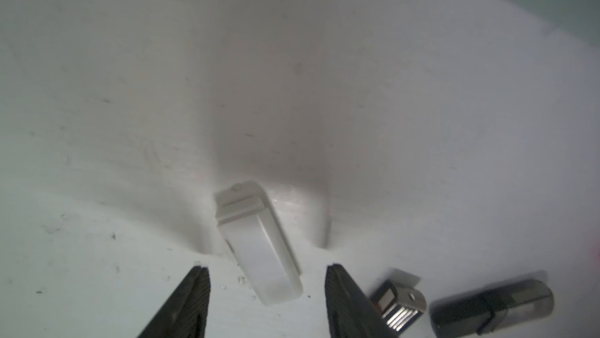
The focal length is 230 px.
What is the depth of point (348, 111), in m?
0.075
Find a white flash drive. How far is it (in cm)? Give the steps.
Pixel: (260, 252)
Edge pixels: (234, 256), (284, 232)
Size in pixels = √((284 − 234)² + (256 − 232)²) = 55 px
Physical size ≈ 2.4 cm
Distance from the camera = focal length × physical size / size in pixels = 230 × 2.4 / 55 = 10.0 cm
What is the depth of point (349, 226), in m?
0.098
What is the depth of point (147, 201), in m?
0.090
